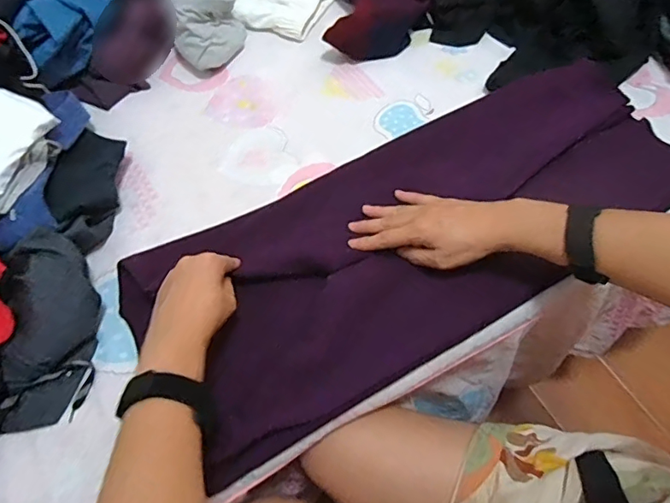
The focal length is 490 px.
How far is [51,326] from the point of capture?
1.663ft

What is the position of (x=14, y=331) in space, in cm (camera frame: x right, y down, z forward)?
(-31.5, 7.8, 50.1)

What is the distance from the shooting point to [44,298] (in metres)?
0.512

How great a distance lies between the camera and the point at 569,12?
640 millimetres

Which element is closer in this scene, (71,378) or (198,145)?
(71,378)

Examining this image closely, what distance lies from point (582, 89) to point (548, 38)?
11.0 centimetres

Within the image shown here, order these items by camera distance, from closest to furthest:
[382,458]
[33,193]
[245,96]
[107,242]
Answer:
[382,458] < [33,193] < [107,242] < [245,96]

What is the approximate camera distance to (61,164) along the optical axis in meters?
0.586

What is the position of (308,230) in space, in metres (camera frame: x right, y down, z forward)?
(-0.030, -0.024, 0.560)

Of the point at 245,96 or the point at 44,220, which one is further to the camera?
the point at 245,96

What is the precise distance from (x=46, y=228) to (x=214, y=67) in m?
0.334

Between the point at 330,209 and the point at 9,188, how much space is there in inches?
13.62

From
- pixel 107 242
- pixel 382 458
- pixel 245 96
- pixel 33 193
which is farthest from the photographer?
pixel 245 96

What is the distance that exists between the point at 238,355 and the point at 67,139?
1.163 ft

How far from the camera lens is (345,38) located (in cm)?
69.8

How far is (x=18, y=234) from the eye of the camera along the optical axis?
0.538 m

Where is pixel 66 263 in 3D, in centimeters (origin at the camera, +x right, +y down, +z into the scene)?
(-27.9, 1.2, 52.3)

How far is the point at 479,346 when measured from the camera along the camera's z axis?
51.3cm

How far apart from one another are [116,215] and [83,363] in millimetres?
189

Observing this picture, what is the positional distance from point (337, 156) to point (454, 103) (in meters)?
0.180

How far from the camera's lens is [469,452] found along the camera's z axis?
484 millimetres

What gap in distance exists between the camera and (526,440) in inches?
19.52

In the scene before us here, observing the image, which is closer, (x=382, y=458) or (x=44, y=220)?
(x=382, y=458)
